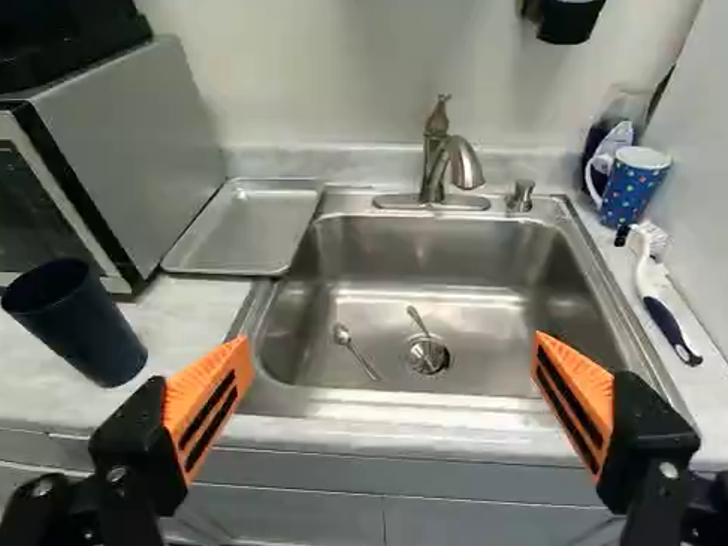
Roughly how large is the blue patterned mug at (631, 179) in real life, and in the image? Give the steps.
Real size ~ 13.1 cm
Endpoints: (621, 148), (643, 213)
Size in pixels = sqrt((643 - 621)**2 + (213 - 148)**2) = 69 px
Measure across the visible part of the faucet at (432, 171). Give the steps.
Real size ~ 19.6 cm
Endpoints: (432, 111), (432, 207)
Size in pixels = 207 - 111 = 96 px
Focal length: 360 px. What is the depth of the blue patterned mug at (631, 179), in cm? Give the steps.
Distance from the camera = focal length * real size / size in pixels = 360 * 13.1 / 69 = 68.3 cm
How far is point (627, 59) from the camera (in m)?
0.68
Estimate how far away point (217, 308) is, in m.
0.59
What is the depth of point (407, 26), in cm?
67.1
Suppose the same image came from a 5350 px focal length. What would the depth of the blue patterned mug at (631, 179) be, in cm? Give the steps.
Distance from the camera = focal length * real size / size in pixels = 5350 * 13.1 / 69 = 1015.7 cm
